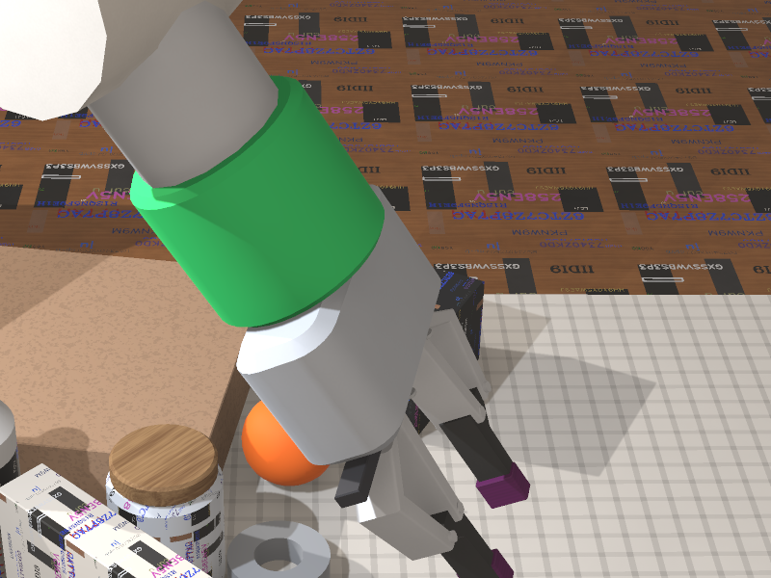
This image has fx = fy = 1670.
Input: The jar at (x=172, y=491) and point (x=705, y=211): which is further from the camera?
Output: point (x=705, y=211)
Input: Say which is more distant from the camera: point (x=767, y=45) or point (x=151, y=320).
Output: point (x=767, y=45)
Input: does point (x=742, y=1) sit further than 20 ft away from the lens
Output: no
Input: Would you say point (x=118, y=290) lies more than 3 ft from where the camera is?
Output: yes
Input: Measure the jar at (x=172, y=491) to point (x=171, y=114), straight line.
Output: 1.6 ft
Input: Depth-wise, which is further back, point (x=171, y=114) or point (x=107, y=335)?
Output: point (x=107, y=335)
